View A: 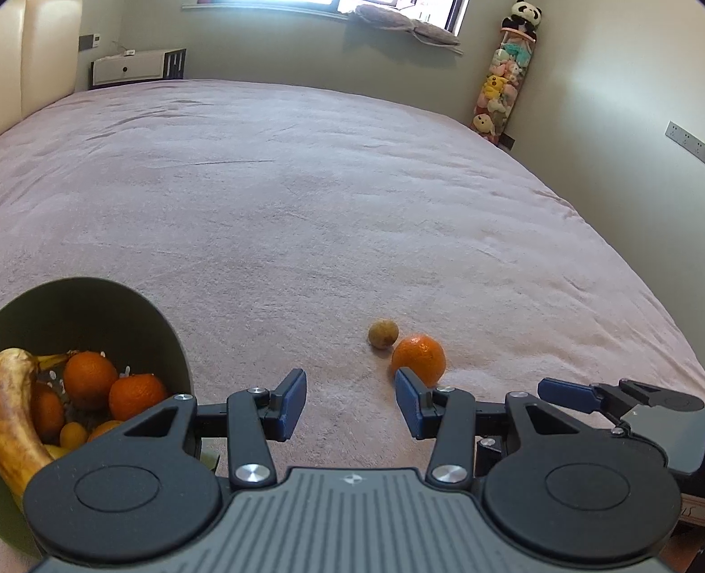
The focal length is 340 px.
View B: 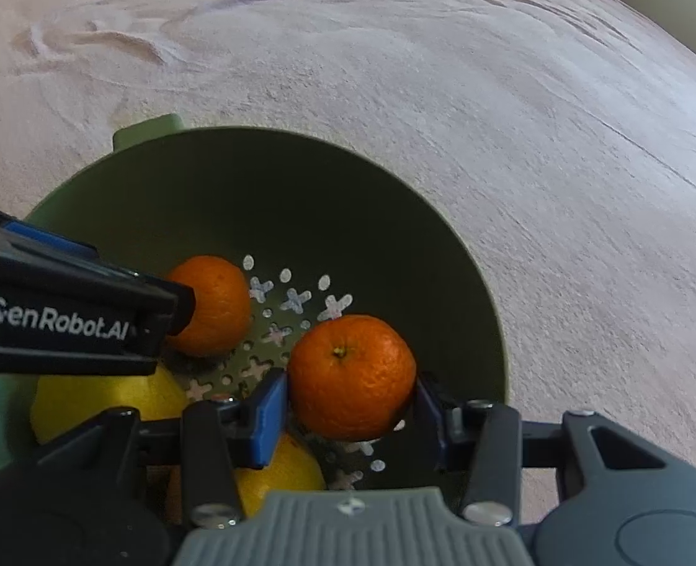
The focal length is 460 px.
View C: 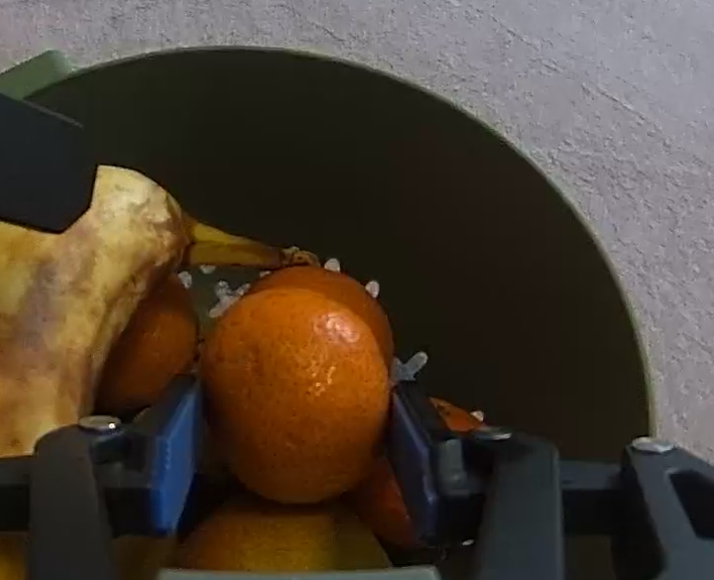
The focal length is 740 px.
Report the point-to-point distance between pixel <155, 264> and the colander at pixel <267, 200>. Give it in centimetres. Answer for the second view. Approx. 6.5 cm
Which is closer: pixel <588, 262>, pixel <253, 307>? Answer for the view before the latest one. Pixel <253, 307>
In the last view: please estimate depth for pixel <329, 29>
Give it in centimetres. Approx. 32.1 cm
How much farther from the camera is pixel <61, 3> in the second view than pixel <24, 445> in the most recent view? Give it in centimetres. 31.0 cm
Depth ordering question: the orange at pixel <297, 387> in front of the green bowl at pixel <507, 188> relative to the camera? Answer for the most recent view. Yep
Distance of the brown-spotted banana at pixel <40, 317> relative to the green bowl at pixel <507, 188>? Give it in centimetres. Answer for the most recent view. Approx. 11.0 cm
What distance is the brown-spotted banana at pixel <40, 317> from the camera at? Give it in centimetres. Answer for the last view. Approx. 13.5 cm
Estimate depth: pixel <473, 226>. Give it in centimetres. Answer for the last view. Approx. 18.8 cm
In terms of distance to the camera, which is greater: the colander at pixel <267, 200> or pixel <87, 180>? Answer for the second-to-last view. The colander at pixel <267, 200>
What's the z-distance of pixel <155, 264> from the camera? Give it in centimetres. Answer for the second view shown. Approx. 21.9 cm
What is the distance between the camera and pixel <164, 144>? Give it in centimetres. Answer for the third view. Approx. 20.7 cm
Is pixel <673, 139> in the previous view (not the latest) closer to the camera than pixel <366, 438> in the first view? Nope
